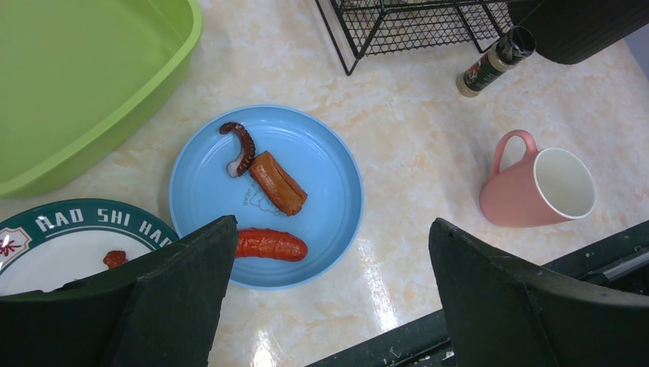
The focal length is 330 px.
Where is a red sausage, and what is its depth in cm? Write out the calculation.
Position in the image: (271, 244)
Endpoints: (271, 258), (273, 230)
Size in pixels = √((273 − 271)² + (258 − 230)²) = 28 px
Real size ≈ 2.7 cm
Depth = focal length × real size ÷ size in pixels = 330 × 2.7 ÷ 28 = 31.8 cm
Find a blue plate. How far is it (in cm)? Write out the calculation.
Position in the image: (210, 195)
Endpoints: (197, 132), (340, 258)
Size in pixels = √((340 − 197)² + (258 − 132)²) = 191 px
Real size ≈ 19.9 cm
Depth = focal length × real size ÷ size in pixels = 330 × 19.9 ÷ 191 = 34.4 cm
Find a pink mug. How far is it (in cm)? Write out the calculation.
Position in the image: (539, 194)
Endpoints: (528, 226), (555, 147)
Size in pixels = √((555 − 528)² + (226 − 147)²) = 83 px
Real size ≈ 9.3 cm
Depth = focal length × real size ÷ size in pixels = 330 × 9.3 ÷ 83 = 37.0 cm
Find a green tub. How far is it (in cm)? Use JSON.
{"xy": [96, 53], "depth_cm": 36.2}
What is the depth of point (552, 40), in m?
0.539
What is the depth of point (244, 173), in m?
0.362
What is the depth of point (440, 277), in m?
0.132
